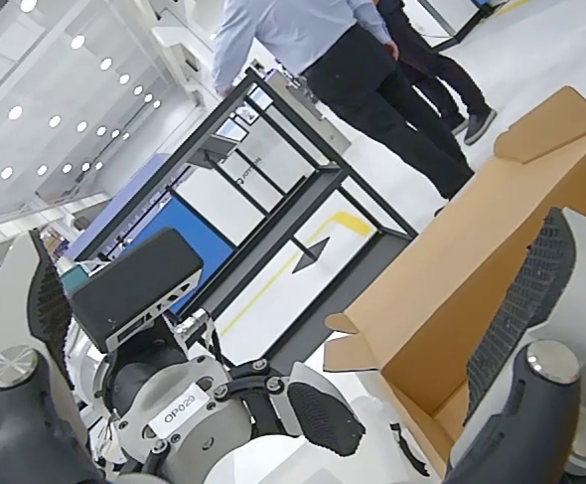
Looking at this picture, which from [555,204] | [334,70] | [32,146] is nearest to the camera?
[555,204]

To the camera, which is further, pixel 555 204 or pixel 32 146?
pixel 32 146

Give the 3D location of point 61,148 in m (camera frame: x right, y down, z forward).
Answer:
(-2.954, -1.104, 5.899)

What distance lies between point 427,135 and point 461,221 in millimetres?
1595

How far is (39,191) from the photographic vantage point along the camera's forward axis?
19.515 feet

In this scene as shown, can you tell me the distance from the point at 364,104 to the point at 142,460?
1.920m

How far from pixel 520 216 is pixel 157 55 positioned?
20.726ft

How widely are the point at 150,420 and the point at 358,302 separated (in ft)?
1.451

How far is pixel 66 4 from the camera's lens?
16.896ft

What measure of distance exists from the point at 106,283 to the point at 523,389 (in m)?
0.204

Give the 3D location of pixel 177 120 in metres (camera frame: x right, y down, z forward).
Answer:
(-1.514, -1.441, 5.906)

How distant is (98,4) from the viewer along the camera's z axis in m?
5.576

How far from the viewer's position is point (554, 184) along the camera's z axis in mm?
429

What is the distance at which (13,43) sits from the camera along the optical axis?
15.653 feet

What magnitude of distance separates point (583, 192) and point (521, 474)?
433 millimetres

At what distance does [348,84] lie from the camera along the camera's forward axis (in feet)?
6.484

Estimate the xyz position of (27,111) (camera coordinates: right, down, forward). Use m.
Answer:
(-3.216, -1.494, 5.577)

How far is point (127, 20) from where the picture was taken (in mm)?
5815

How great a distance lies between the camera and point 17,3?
14.923ft

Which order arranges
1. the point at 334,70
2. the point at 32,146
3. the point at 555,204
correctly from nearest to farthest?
1. the point at 555,204
2. the point at 334,70
3. the point at 32,146

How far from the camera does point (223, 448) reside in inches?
10.92
